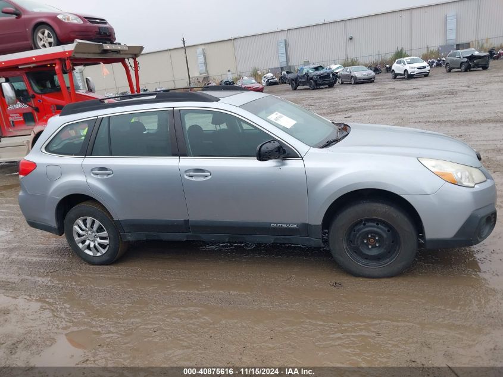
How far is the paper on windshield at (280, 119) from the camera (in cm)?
442.6
